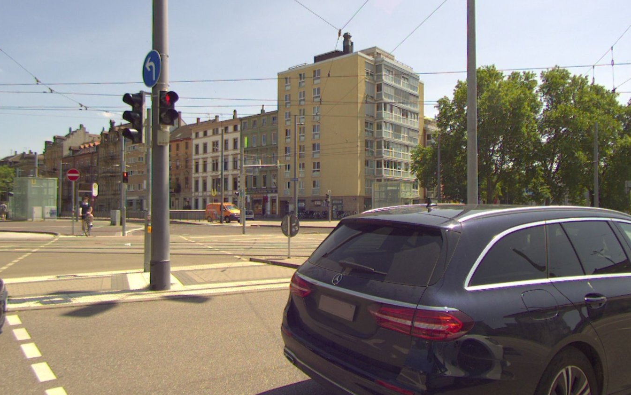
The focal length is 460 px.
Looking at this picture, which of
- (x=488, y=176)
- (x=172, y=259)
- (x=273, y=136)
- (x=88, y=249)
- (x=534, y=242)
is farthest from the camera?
(x=273, y=136)

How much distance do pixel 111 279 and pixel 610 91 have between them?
80470 mm

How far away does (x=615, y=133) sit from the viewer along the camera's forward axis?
6342 centimetres

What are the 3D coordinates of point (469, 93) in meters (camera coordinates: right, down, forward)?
(3.69, -2.41, 11.36)

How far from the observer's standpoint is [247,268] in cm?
1005

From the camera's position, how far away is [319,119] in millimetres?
69391

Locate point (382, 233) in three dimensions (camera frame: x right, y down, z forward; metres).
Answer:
(0.38, 0.19, 2.66)

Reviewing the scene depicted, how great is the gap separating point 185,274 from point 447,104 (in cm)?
6456

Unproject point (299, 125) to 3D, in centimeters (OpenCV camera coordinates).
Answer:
(-255, -1085, 7223)

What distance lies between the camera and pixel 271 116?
3017 inches

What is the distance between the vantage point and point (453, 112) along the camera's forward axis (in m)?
64.0

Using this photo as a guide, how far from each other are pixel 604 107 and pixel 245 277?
7627cm

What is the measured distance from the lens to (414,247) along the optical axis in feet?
8.28

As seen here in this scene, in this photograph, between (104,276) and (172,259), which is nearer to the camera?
(104,276)

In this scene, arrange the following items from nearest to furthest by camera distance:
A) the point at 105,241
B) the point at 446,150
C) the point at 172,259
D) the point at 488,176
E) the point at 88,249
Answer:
the point at 172,259 → the point at 88,249 → the point at 105,241 → the point at 446,150 → the point at 488,176

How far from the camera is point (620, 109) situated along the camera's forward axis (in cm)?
6598

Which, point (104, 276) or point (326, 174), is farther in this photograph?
point (326, 174)

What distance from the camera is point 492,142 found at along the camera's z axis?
63.2m

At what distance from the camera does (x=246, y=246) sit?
51.5 ft

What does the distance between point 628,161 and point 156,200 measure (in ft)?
233

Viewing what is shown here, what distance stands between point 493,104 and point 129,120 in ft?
179

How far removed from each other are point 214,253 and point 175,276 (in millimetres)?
4691

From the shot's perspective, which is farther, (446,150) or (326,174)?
(326,174)
